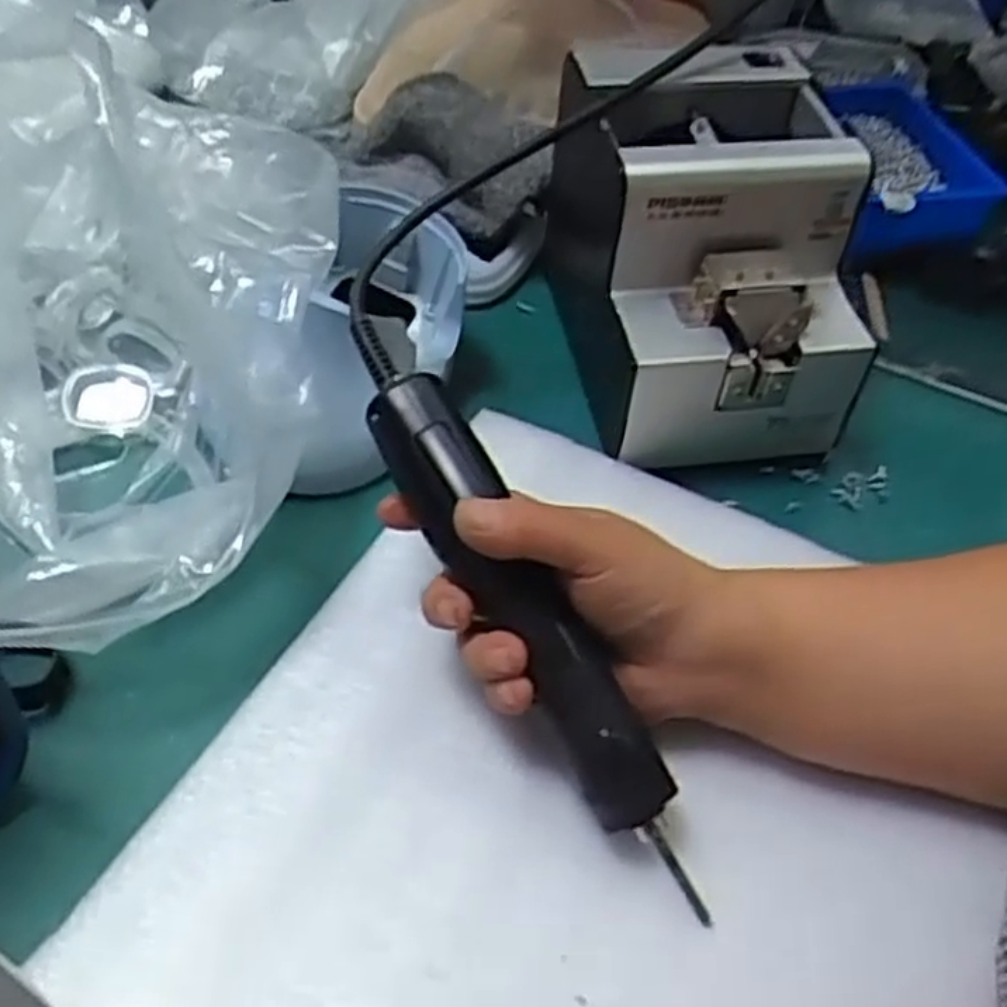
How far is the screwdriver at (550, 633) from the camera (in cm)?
40.2
